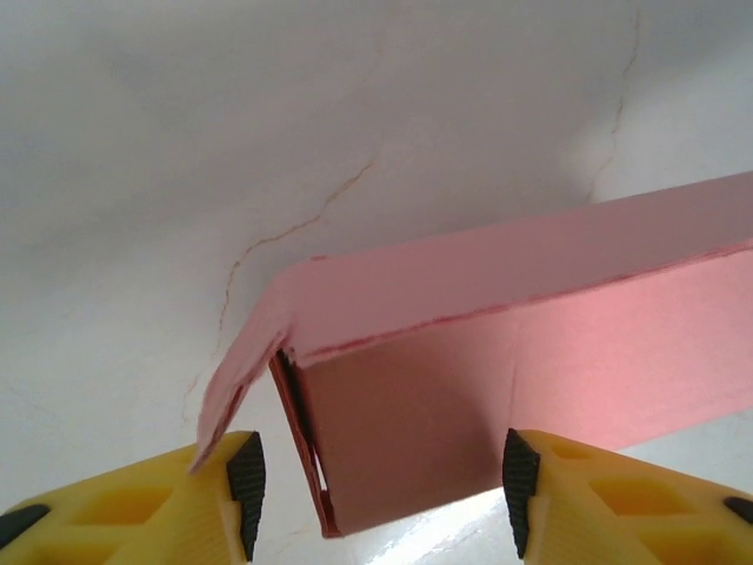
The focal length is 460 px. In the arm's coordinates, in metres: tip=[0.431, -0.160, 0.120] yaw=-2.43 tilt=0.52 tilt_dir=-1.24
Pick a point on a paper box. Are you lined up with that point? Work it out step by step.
Paper box: at (494, 341)
Spot straight below the gripper: (384, 454)
Gap right in the picture ≈ 0.021 m
Gap up in the picture ≈ 0.023 m
Picture right, in the arm's axes = (cos(yaw), sin(yaw)) = (cos(-2.43), sin(-2.43)) = (-0.757, -0.653)
Picture up, in the arm's axes = (-sin(yaw), cos(yaw)) = (0.653, -0.757)
Move = gap right × picture right + gap up × picture up = 0.021 × (-0.757, -0.653) + 0.023 × (0.653, -0.757) = (-0.001, -0.031) m
Target = tip + move = (0.431, -0.160) + (-0.001, -0.031) = (0.430, -0.191) m
Length of the move = √((-0.001)² + (-0.031)²) = 0.031 m
Lined up (within 0.02 m)? 0.031 ≥ 0.02, so no
